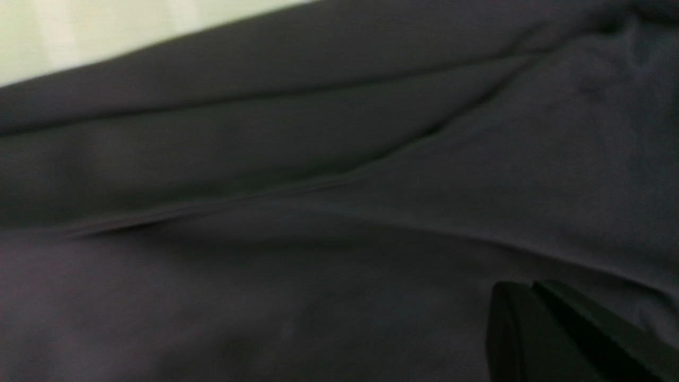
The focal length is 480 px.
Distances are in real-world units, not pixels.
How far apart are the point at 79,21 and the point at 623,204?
0.997 feet

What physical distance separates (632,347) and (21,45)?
292 mm

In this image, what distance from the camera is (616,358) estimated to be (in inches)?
3.38

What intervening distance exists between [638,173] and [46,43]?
1.053ft

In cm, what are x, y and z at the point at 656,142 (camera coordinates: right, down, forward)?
(17.0, -2.9, 25.9)

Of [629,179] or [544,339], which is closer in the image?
[544,339]

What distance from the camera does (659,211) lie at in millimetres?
260

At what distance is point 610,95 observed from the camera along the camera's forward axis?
25.6 cm

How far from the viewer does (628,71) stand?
0.839ft

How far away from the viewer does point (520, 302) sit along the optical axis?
0.339ft

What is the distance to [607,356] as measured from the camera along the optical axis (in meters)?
0.087

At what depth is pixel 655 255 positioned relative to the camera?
25.9 cm

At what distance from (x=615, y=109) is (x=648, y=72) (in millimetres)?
27

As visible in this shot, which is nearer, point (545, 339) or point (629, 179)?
point (545, 339)

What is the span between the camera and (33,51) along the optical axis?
0.822 feet

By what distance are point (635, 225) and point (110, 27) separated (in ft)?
0.984

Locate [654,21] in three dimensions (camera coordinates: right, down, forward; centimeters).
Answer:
(16.9, -9.5, 25.8)

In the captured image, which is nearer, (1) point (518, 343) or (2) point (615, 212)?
(1) point (518, 343)

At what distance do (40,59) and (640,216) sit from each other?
328mm

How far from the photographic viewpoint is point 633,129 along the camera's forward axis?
25.7cm

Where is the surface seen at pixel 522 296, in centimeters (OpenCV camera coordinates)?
(4.0, 2.2, 10.6)
